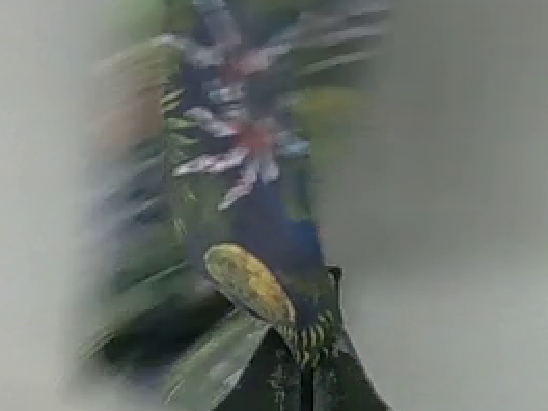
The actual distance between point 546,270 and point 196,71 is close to 7.3cm.
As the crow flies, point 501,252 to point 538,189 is 1.5cm.
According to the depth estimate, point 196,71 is 14.0cm from the camera.
